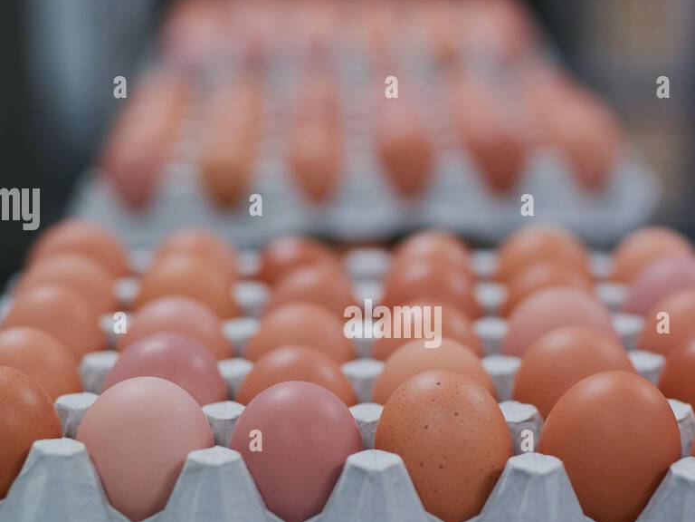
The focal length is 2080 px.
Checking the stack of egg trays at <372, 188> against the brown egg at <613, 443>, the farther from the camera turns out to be the stack of egg trays.
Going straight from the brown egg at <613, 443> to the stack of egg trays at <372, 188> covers 19.1 in.
